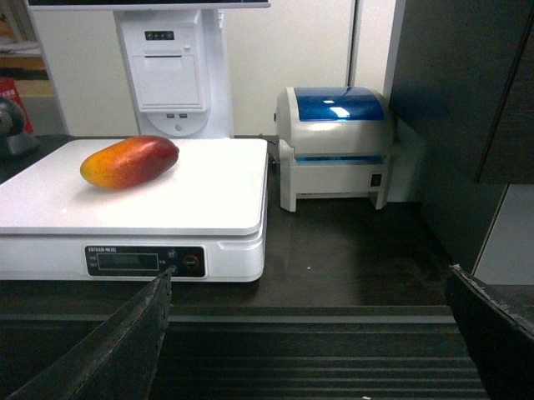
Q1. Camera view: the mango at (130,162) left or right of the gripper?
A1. left

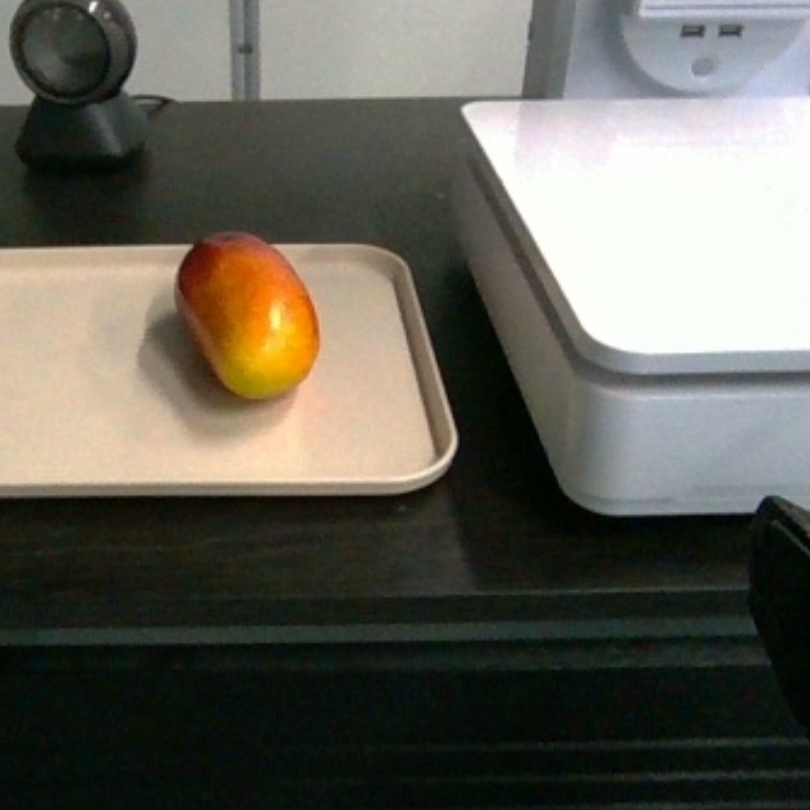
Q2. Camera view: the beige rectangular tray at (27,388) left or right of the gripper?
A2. left

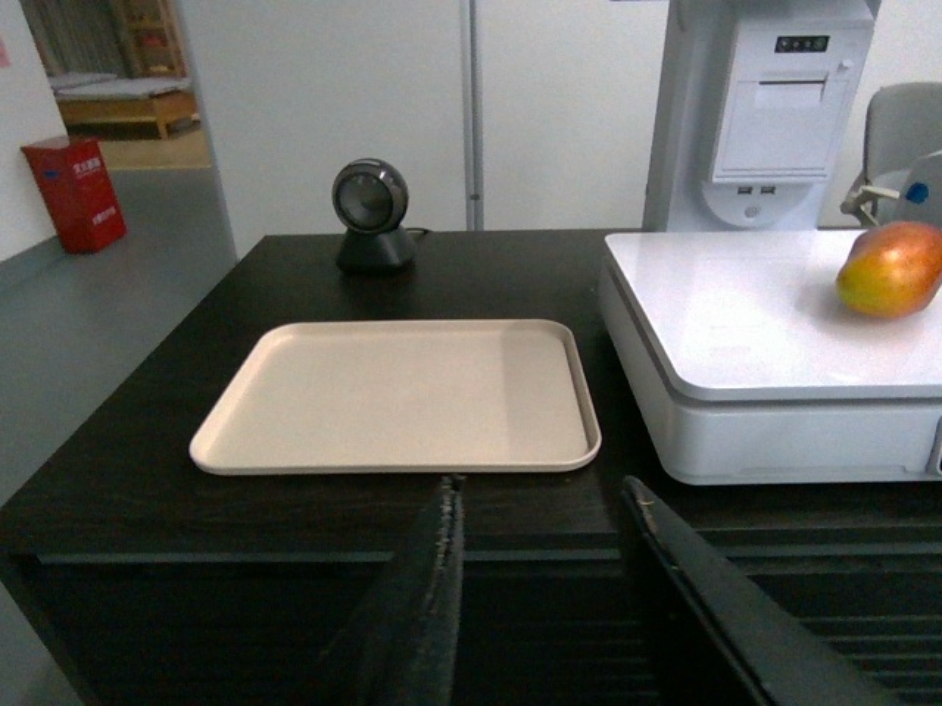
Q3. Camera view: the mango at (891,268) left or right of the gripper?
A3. right

